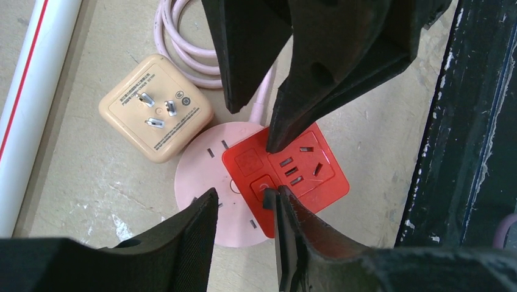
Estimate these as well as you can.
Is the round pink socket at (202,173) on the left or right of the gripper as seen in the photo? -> left
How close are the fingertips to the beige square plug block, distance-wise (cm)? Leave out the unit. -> 8.1
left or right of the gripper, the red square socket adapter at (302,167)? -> right
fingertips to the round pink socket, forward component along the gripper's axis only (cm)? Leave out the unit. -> 4.1
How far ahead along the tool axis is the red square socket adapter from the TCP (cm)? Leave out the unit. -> 1.2
